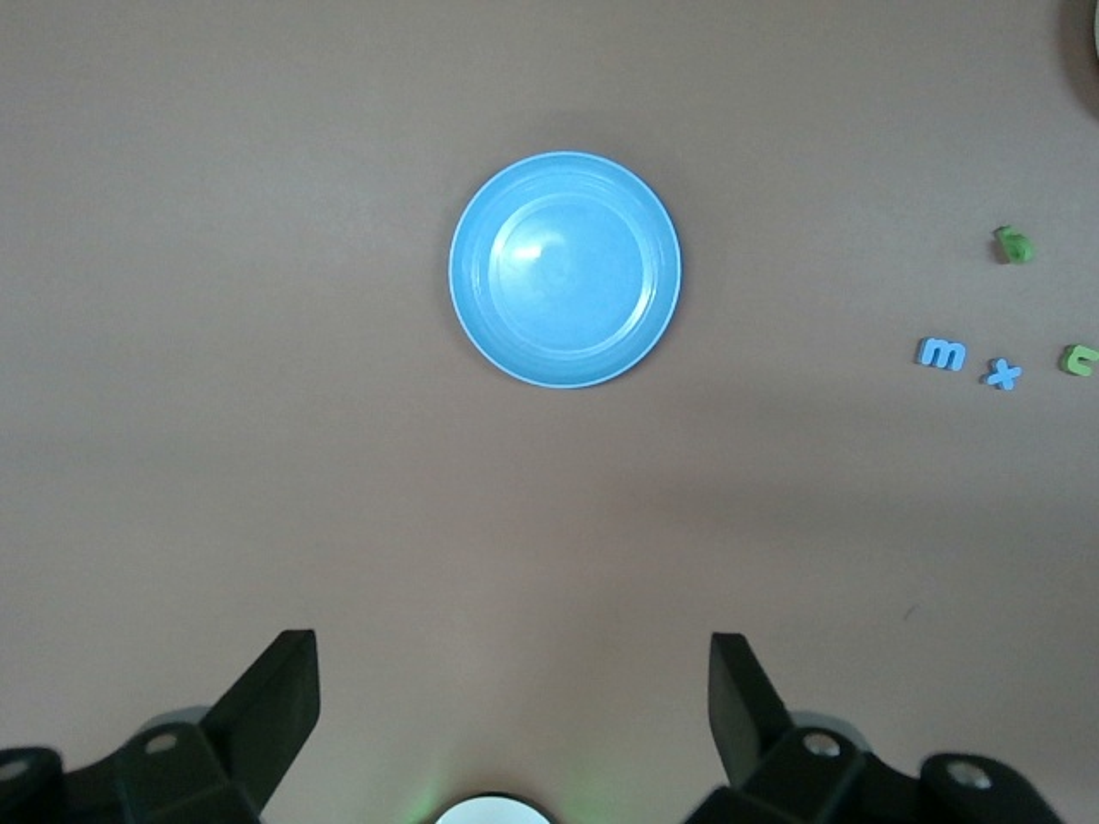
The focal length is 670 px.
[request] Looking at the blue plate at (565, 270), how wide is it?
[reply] 20 cm or so.
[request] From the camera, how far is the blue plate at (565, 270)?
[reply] 59 cm from the camera.
